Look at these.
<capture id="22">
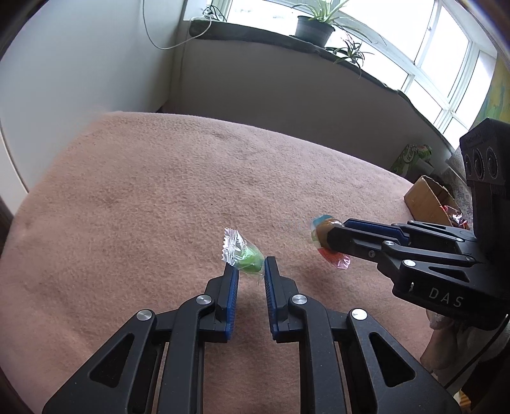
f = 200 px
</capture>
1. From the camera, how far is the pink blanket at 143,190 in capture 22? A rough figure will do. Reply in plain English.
Looks like 162 mm.
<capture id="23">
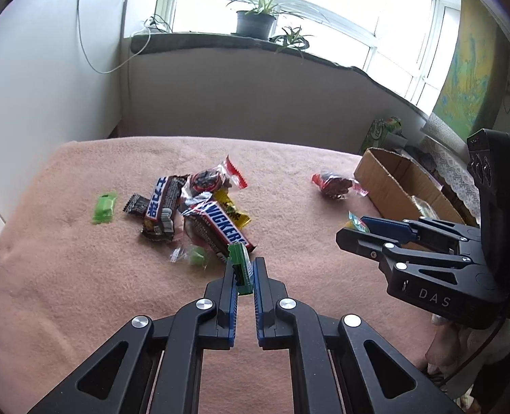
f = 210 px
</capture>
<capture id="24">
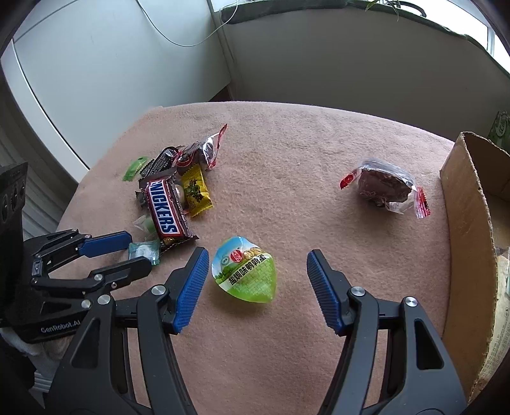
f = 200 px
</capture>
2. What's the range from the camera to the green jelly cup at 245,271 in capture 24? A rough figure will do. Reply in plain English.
It's about 121 mm away.
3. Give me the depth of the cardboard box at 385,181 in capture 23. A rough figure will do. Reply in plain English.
Around 271 mm.
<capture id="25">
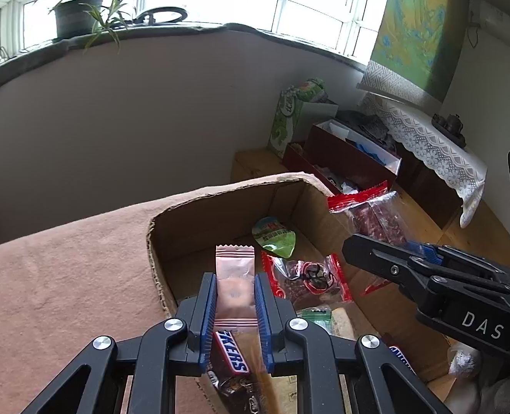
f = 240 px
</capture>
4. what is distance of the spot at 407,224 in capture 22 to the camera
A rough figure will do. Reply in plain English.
Close to 135 mm.
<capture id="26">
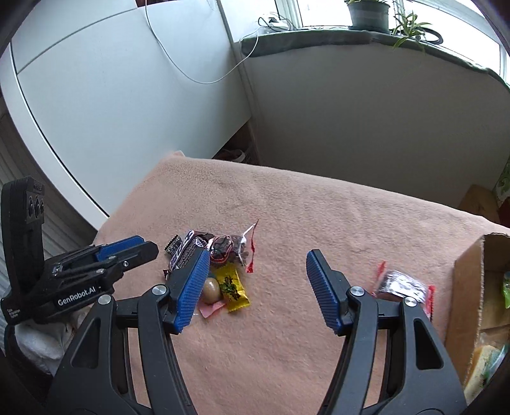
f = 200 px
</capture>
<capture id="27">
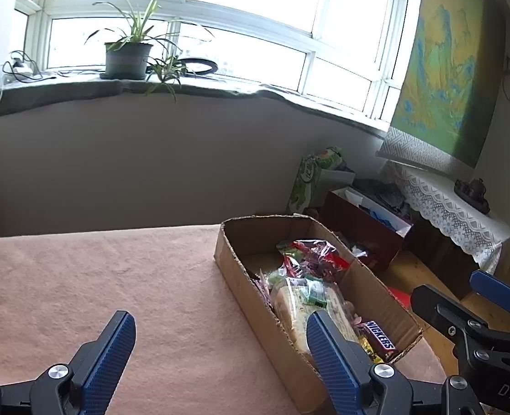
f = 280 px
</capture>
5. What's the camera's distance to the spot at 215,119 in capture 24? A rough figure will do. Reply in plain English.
Close to 266 mm.
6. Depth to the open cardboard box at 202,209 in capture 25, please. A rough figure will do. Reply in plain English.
That's 194 mm.
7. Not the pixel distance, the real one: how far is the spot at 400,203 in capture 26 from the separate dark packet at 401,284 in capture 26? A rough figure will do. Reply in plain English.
My estimate is 124 mm.
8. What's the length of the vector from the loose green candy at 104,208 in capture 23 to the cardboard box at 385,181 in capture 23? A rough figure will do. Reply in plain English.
I get 376 mm.
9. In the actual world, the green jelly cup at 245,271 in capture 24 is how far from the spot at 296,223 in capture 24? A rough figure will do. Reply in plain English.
57 mm or so.
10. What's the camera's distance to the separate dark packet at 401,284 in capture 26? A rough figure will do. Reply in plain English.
About 120 mm from the camera.
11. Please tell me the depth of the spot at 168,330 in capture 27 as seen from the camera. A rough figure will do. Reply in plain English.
Somewhere near 269 mm.
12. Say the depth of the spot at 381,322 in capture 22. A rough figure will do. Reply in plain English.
It's 129 mm away.
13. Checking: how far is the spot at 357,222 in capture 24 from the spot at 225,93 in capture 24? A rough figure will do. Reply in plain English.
Roughly 773 mm.
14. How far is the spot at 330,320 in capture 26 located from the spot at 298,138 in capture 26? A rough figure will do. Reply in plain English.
The distance is about 717 mm.
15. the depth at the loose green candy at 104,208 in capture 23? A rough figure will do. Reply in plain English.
Around 188 mm.
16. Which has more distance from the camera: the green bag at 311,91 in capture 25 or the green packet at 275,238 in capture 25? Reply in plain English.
The green bag is further away.
